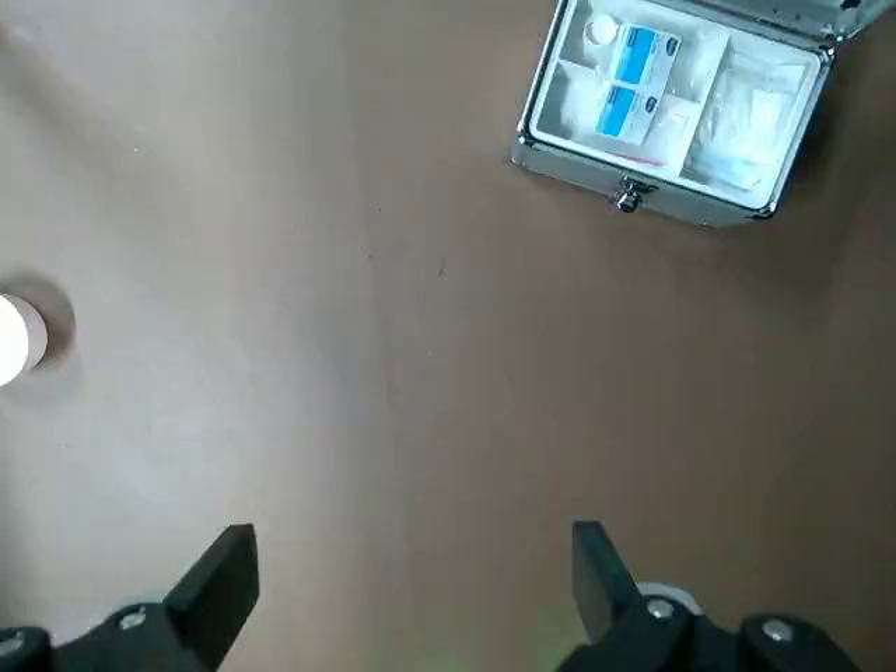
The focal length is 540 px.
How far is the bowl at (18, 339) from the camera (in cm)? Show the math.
Real size: about 8.9 cm
Edge pixels: (24, 298), (24, 371)
Apparent size = 371 - 298 = 73 px
Distance from the camera = focal length * real size / apparent size = 540 * 8.9 / 73 = 65.8 cm
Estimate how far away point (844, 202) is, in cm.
59.4
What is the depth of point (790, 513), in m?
0.642
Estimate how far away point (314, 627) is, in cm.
69.8
